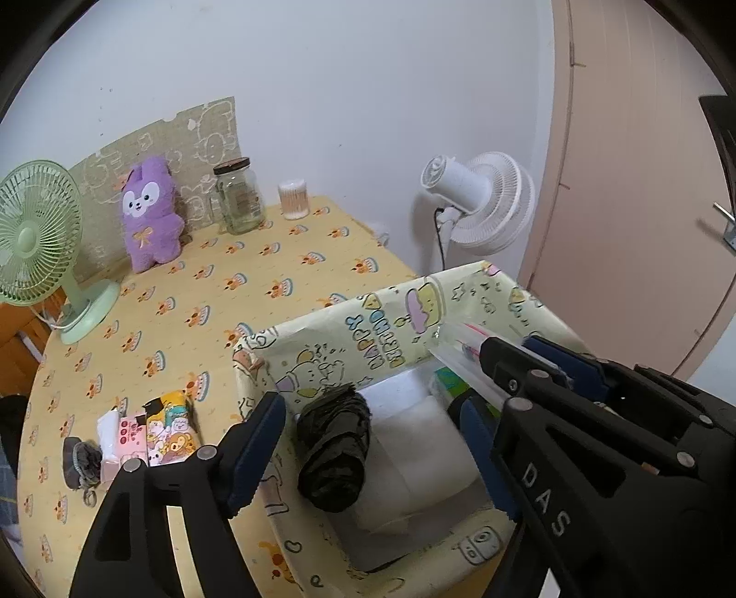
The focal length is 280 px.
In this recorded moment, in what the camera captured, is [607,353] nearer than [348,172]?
No

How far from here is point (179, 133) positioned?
381 mm

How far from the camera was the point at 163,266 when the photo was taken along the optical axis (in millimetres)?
433

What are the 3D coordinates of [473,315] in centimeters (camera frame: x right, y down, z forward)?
(8.7, -0.5, 23.0)

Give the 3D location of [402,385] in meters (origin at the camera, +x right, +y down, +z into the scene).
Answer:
(0.026, 0.052, 0.225)

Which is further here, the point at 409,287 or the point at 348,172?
the point at 348,172

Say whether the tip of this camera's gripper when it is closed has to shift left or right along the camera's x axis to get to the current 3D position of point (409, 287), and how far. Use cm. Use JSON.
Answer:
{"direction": "right", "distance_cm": 2.6}

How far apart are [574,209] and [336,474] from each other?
1145 mm

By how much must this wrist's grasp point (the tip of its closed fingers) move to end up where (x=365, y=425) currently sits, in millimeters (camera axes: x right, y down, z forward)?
(-2, 22, 18)

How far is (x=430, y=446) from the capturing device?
0.555ft

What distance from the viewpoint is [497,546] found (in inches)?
2.84

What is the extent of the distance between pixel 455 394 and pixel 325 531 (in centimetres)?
12.4

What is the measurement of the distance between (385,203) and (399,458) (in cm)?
70.0

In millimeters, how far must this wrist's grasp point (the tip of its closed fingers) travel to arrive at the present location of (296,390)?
80

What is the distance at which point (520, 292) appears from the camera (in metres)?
0.182

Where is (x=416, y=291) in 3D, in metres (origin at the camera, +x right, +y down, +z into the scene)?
(0.031, -0.020, 0.190)

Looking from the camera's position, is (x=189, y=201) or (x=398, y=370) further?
(x=189, y=201)

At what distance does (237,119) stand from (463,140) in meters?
0.628

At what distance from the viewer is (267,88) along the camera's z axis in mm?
410

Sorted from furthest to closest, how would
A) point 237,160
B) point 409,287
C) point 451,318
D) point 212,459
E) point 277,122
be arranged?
point 277,122, point 237,160, point 451,318, point 409,287, point 212,459

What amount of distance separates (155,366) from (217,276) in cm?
17.6

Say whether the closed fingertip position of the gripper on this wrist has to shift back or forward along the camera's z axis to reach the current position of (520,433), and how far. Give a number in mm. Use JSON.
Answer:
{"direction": "back", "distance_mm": 73}

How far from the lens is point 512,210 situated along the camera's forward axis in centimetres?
54.0

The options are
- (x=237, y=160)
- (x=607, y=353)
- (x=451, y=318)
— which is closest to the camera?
(x=451, y=318)

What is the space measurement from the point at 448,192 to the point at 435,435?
569 mm

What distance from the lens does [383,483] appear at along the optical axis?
15.1 cm

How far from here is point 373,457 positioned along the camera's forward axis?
0.539 ft
